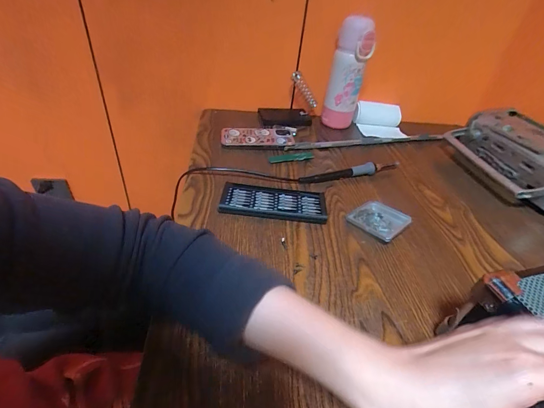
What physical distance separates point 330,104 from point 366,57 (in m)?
0.11

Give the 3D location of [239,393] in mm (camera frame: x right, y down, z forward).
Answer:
(-28, 161, 255)

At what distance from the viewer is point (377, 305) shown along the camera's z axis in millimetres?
329

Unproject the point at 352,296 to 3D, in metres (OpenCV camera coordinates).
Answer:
(0.090, 0.104, 0.336)

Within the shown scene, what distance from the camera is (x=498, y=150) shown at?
527 mm

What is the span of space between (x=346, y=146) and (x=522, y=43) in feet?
1.47

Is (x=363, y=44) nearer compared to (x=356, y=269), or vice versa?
(x=356, y=269)

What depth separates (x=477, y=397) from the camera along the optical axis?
14.9 cm

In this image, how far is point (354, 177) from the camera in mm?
520

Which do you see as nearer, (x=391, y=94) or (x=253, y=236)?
(x=253, y=236)

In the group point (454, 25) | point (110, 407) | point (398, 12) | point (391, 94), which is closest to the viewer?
point (110, 407)

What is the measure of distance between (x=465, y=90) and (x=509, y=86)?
10.9 centimetres

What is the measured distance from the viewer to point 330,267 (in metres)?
0.37

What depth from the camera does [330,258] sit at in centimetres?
37.9

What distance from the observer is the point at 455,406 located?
0.15 metres

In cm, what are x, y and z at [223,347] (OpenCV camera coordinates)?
(-4.5, 13.5, 28.2)

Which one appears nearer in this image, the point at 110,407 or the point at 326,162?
the point at 110,407

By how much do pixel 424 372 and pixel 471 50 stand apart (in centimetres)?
68.9

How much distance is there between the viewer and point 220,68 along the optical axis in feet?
2.02

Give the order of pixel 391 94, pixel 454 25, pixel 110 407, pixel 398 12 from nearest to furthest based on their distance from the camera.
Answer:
pixel 110 407 < pixel 398 12 < pixel 454 25 < pixel 391 94

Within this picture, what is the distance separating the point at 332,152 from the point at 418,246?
0.807ft

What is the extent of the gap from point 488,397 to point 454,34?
0.64 meters

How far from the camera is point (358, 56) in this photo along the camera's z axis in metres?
0.52
